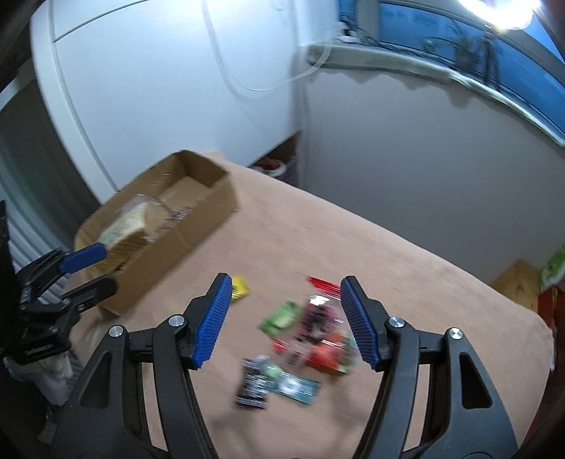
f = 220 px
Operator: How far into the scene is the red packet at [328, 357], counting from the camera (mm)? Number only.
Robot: 164
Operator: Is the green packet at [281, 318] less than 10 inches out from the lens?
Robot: yep
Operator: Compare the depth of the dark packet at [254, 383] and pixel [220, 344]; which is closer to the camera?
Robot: dark packet at [254, 383]
